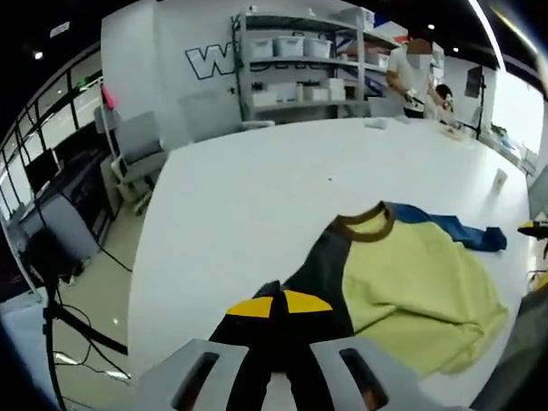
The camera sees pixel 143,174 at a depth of 1521 millimetres.
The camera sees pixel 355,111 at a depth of 2384 millimetres.
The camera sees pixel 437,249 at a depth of 247 millimetres.
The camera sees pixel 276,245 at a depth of 320 millimetres.
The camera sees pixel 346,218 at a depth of 329 millimetres.
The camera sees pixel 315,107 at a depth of 2496 millimetres.
